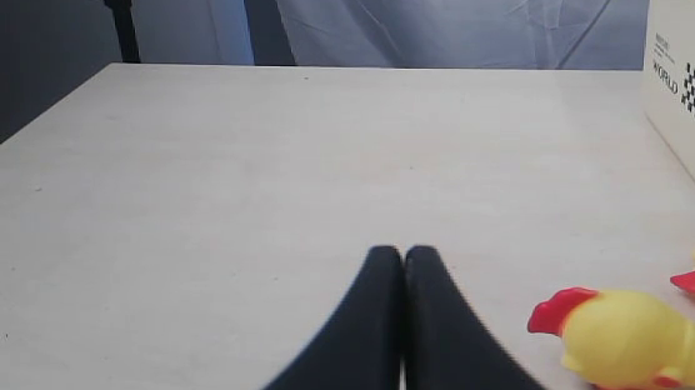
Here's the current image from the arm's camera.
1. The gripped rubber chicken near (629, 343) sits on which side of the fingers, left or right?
Right
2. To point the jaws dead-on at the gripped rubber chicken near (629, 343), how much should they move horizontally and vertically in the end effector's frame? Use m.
Right 0.107 m / down 0.128 m
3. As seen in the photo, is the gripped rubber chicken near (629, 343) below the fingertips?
Yes
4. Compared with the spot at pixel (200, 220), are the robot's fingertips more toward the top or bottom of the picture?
Bottom
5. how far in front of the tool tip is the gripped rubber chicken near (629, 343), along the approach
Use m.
~0.138 m
